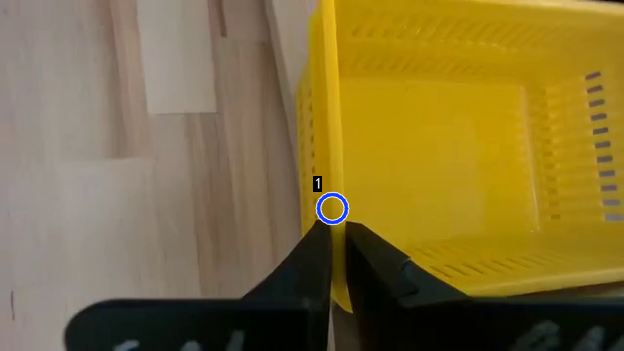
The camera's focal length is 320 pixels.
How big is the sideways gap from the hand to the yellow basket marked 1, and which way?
0.3 cm to the left
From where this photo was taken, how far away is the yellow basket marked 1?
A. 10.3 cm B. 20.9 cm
A
